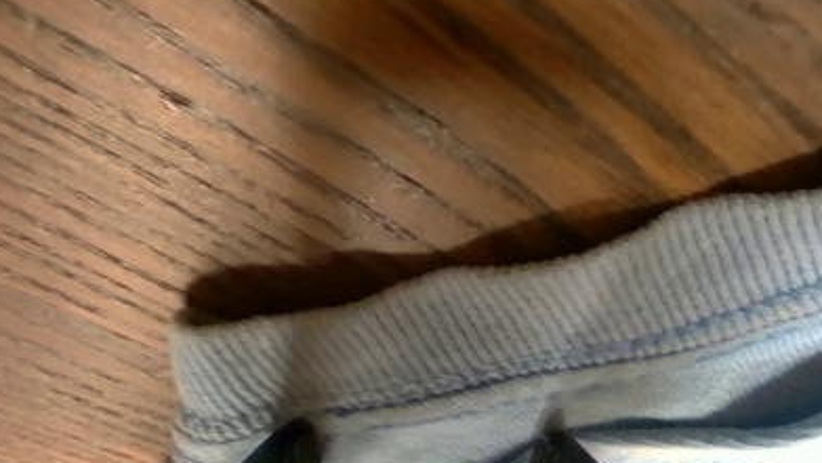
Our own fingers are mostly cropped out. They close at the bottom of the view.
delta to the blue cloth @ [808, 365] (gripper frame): Right by 49 mm, up by 17 mm and back by 2 mm.
